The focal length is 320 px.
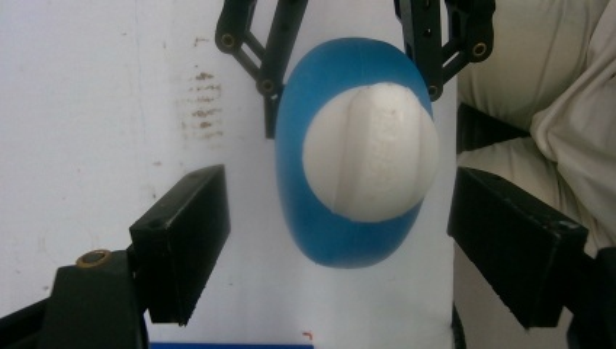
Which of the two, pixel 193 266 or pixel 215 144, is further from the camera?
pixel 215 144

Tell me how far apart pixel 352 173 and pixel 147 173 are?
287 millimetres

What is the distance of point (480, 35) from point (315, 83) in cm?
7.1

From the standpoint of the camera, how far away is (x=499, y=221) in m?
0.080

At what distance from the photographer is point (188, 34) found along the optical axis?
0.295 m

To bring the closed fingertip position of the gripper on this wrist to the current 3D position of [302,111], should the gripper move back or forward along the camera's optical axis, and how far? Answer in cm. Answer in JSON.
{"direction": "back", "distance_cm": 2.2}

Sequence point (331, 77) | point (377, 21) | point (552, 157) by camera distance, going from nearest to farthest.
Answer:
point (331, 77) < point (377, 21) < point (552, 157)

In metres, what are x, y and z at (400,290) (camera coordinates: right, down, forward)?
(0.091, 0.114, 0.312)

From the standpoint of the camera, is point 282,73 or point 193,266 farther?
point 282,73

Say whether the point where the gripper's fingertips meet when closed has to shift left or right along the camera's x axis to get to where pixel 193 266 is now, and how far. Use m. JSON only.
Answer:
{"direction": "left", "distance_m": 0.039}

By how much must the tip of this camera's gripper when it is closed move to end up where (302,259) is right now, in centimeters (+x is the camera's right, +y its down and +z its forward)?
(-1.5, 7.6, 19.8)

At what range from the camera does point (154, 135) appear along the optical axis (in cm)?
30.3

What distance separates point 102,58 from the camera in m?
0.299

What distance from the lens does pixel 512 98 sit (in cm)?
44.2

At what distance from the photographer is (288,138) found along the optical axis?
0.317 ft

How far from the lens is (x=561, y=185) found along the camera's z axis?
1.321ft

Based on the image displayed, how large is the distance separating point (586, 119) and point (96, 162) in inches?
20.97

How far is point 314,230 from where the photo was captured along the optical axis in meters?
0.101

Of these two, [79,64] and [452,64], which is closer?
[452,64]

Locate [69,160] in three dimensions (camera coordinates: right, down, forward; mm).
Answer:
(-235, -14, 307)

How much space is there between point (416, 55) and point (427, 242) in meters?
0.230

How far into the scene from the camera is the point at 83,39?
29.8 centimetres

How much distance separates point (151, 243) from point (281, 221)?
0.794 ft

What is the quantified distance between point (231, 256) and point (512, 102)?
43.1cm

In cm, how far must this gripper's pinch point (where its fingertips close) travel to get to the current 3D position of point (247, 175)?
20.3

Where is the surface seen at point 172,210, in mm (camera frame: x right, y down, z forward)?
(-32, 8, 75)

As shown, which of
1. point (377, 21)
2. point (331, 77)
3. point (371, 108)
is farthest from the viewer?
point (377, 21)
